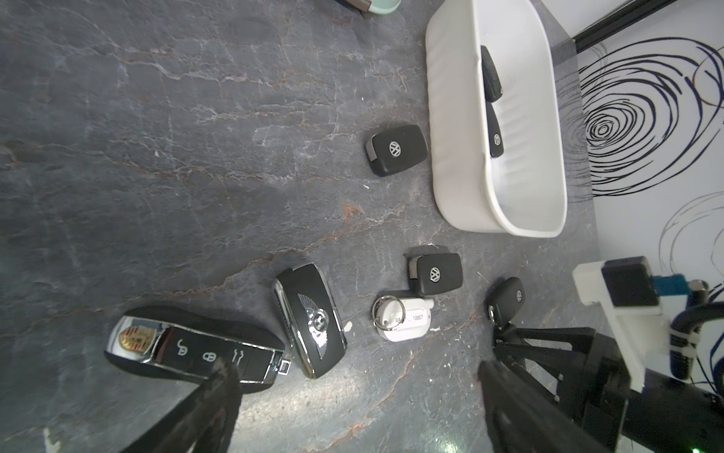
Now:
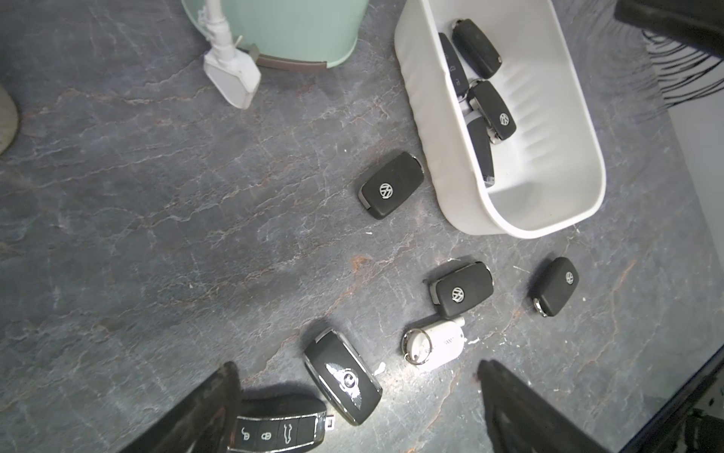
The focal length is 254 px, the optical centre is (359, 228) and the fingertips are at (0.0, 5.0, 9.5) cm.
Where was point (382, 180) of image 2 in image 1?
[392, 138]
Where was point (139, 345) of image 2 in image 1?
[58, 196]
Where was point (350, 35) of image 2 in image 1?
out of view
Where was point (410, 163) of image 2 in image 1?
[420, 136]
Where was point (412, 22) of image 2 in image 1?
[452, 14]
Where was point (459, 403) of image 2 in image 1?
[411, 387]
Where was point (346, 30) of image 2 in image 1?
out of view
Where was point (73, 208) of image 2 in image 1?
out of view
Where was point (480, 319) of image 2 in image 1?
[444, 310]
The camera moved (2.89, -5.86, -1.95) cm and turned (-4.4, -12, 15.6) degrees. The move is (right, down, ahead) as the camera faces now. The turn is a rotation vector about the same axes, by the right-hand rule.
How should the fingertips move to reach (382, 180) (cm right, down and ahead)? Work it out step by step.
Same point in image 1: (392, 138)
Lens distortion: small
With the camera's turn undone = (392, 138) rotated by (4.4, 12, -15.6) degrees = (419, 98)
Shift in y = 98 − 180 = -82 px
Pixels from centre = 98 − 228 = -130 px
Depth = (focal length × move down − pixels from centre × move ahead) ÷ shift = (254 × (-5.86) − (-130) × (-1.95)) ÷ (-82) = (-1488.44 − 253.5) ÷ (-82) = -1741.94 ÷ (-82) = 21.2 cm
Right of the camera ≈ 1.9 cm
Down from the camera ≈ -3.7 cm
Offset = (right, down, depth) − fingertips = (1.9, -3.7, 21.2) − (0.0, 5.0, 9.5) = (1.9, -8.7, 11.7) cm
Would the fingertips close on that exact spot? no
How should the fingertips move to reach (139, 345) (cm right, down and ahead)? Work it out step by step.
Same point in image 1: (58, 196)
Lens distortion: small, but non-square pixels can throw off triangulation
Estimated depth ≈ 15.9 cm
Right of the camera ≈ -13.8 cm
Down from the camera ≈ 6.9 cm
Offset = (right, down, depth) − fingertips = (-13.8, 6.9, 15.9) − (0.0, 5.0, 9.5) = (-13.8, 1.9, 6.4) cm
Would the fingertips close on that exact spot? no
